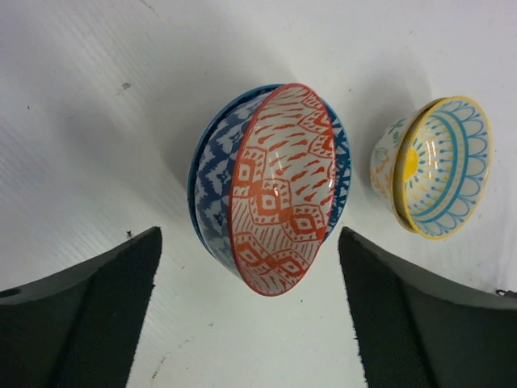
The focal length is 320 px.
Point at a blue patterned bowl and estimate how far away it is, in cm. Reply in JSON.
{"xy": [446, 159], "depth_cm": 31.2}
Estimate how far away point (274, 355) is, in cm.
30.5
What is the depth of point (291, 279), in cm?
19.3
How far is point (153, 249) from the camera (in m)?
0.142
